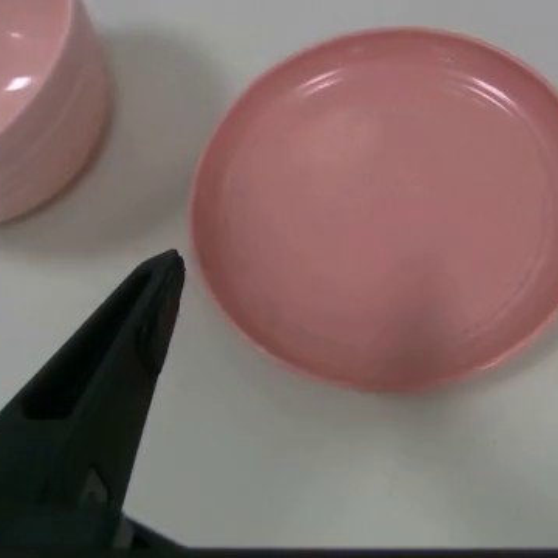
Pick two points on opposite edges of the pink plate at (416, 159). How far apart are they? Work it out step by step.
Actual span ≈ 16.9 cm
Endpoints: (314, 375), (473, 40)
Span in the image = √((473 − 314)² + (375 − 40)²) = 371 px
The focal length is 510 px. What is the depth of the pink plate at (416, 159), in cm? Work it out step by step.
Depth = focal length × actual span / span in the image = 510 × 16.9 / 371 = 23.2 cm
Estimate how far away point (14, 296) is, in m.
0.241
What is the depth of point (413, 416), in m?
0.197
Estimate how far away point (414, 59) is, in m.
0.247
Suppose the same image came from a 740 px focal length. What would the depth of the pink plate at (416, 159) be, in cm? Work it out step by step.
Depth = focal length × actual span / span in the image = 740 × 16.9 / 371 = 33.7 cm
